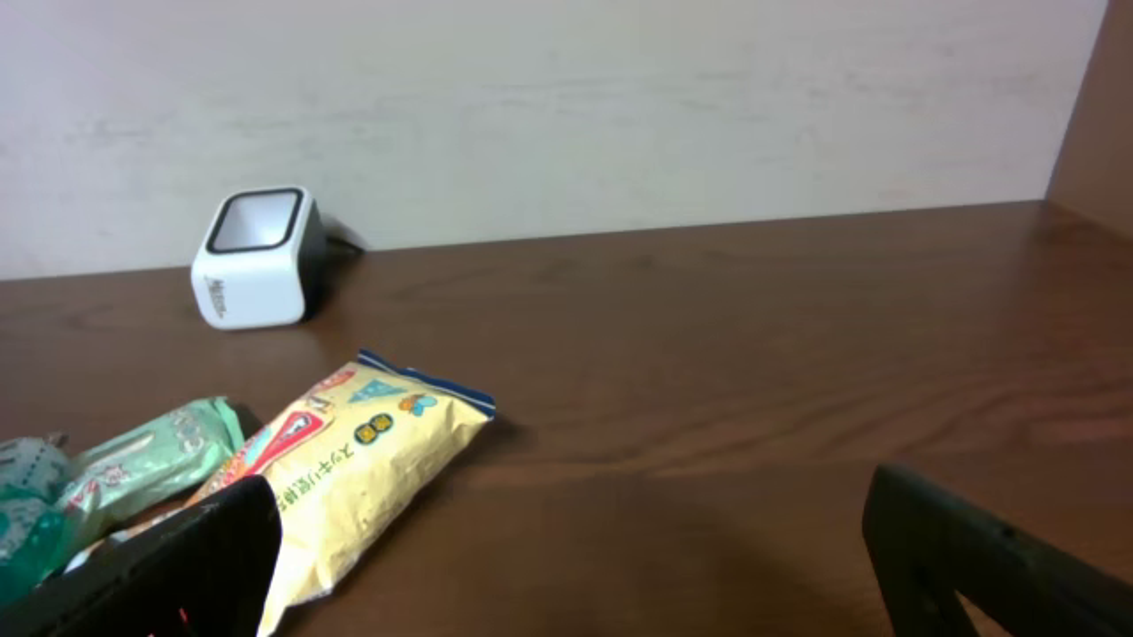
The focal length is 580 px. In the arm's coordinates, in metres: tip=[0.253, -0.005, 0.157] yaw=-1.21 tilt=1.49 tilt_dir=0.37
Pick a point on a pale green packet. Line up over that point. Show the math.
Pale green packet: at (163, 457)
Spot straight below the gripper: below the picture
Offset right in the picture ≈ -0.228 m
Offset up in the picture ≈ 0.164 m
Picture right, in the arm's axes = (cos(yaw), sin(yaw)) = (cos(-1.21), sin(-1.21)) = (0.353, -0.936)
Picture up, in the arm's axes = (-sin(yaw), cos(yaw)) = (0.936, 0.353)
Move = offset right * picture right + offset up * picture up = -0.228 * (0.353, -0.936) + 0.164 * (0.936, 0.353) = (0.073, 0.271) m
Target = tip + move = (0.253, -0.005) + (0.073, 0.271) = (0.326, 0.266) m
Distance to move = sqrt(0.073^2 + 0.271^2) = 0.281 m
Already lined up (within 0.02 m)? 0.281 >= 0.02, so no
